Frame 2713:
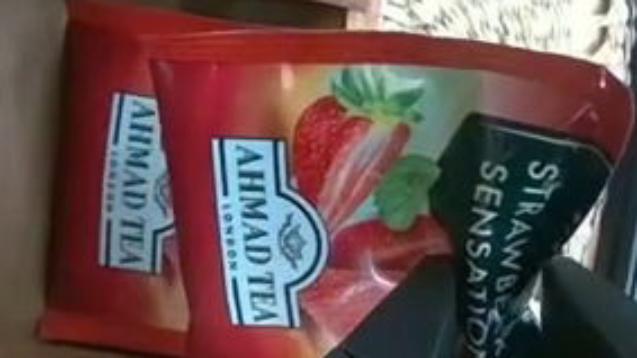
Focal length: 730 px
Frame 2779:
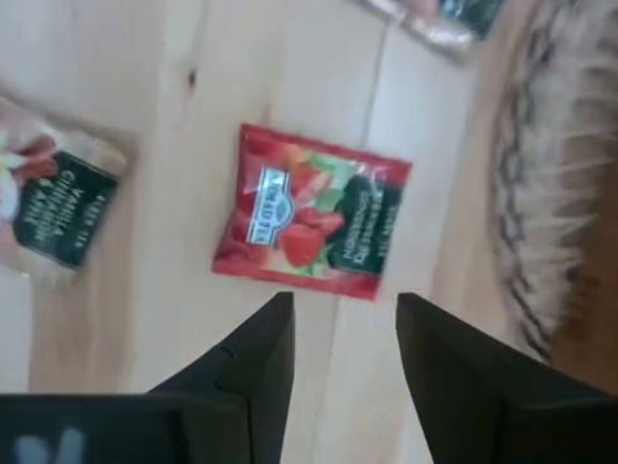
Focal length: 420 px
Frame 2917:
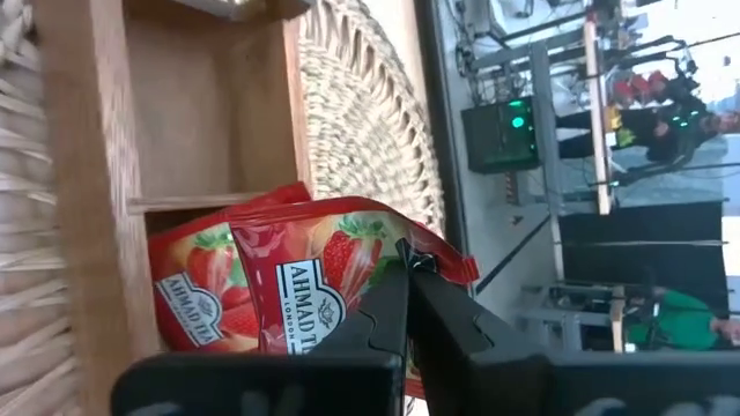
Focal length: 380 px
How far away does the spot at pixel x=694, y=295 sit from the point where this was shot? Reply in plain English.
The spot at pixel x=694, y=295 sits 292.2 cm from the camera.
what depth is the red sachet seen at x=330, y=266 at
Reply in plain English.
The distance between the lens and the red sachet seen at x=330, y=266 is 11.5 cm.
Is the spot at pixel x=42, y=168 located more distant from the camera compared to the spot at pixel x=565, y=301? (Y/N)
N
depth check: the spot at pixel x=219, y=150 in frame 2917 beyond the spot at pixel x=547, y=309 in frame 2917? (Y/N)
N
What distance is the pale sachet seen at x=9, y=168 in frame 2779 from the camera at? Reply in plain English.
Measured from the camera, the pale sachet seen at x=9, y=168 in frame 2779 is 16.2 cm away.
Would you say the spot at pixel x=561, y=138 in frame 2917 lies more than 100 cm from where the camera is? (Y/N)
Y
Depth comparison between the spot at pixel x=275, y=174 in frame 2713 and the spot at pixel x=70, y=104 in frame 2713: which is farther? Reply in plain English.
As for the spot at pixel x=275, y=174 in frame 2713 and the spot at pixel x=70, y=104 in frame 2713, the farther away is the spot at pixel x=70, y=104 in frame 2713.
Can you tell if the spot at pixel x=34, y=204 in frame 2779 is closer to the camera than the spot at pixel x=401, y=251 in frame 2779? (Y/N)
Y
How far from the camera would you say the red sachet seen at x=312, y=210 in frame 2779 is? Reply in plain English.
Along the camera's viewing axis, the red sachet seen at x=312, y=210 in frame 2779 is 18.3 cm out.
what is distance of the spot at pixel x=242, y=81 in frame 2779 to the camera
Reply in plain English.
In camera coordinates, the spot at pixel x=242, y=81 in frame 2779 has a depth of 17.4 cm.
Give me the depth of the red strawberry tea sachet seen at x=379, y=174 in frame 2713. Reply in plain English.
In camera coordinates, the red strawberry tea sachet seen at x=379, y=174 in frame 2713 has a depth of 10.2 cm.
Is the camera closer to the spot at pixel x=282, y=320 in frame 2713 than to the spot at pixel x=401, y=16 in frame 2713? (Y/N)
Y
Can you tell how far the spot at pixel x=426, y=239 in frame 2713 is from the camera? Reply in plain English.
Along the camera's viewing axis, the spot at pixel x=426, y=239 in frame 2713 is 10.1 cm out.
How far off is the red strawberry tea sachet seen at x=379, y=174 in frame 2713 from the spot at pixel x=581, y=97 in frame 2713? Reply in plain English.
The distance of the spot at pixel x=581, y=97 in frame 2713 from the red strawberry tea sachet seen at x=379, y=174 in frame 2713 is about 3.0 cm.
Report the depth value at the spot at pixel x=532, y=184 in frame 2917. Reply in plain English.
The spot at pixel x=532, y=184 in frame 2917 sits 272.7 cm from the camera.
